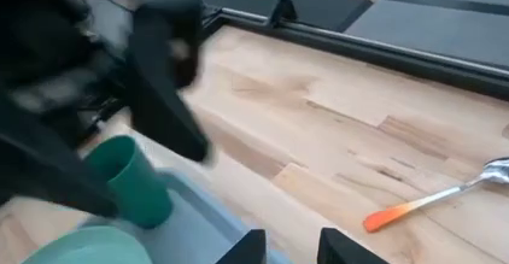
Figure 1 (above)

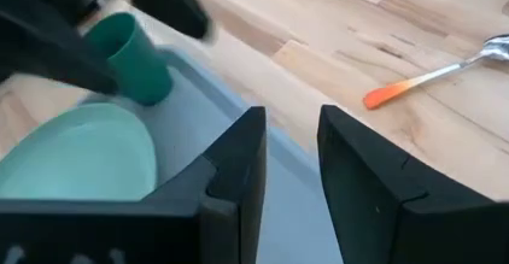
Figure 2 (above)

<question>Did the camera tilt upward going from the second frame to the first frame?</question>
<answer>yes</answer>
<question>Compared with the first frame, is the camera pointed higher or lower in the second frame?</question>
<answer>lower</answer>
